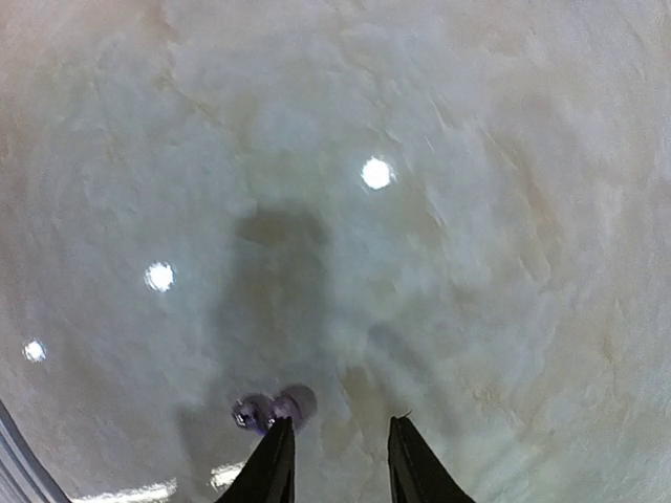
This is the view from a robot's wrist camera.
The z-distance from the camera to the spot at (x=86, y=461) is 14.9 cm.
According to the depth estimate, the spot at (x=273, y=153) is 13.5 cm from the camera.
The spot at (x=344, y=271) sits 14.0 cm from the camera.
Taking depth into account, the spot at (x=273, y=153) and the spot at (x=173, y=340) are 9.0 cm apart.
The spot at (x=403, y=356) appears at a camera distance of 14.4 cm.
